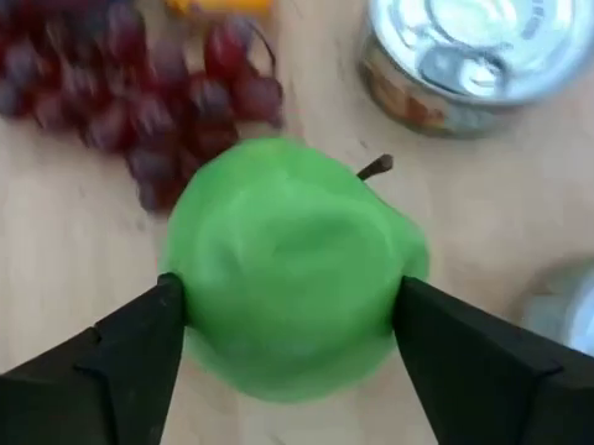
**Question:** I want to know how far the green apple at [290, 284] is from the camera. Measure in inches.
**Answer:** 3.6 inches

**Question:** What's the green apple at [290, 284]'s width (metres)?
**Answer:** 0.069 metres

